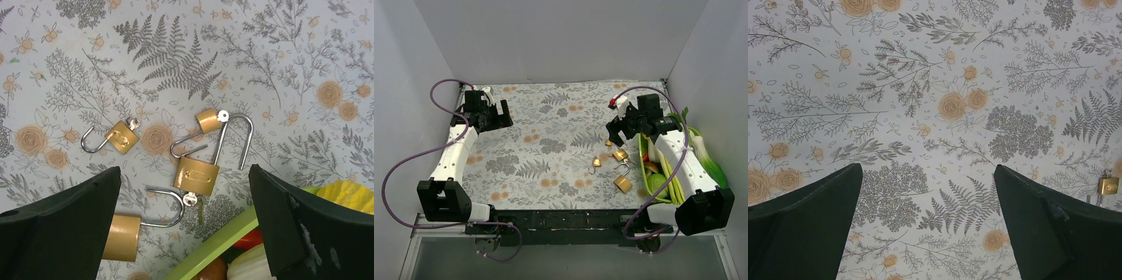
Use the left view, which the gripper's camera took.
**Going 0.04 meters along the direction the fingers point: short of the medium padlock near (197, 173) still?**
Yes.

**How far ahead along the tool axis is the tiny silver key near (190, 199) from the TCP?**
0.069 meters.

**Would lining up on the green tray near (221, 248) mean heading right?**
Yes.

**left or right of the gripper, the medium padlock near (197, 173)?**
Right.

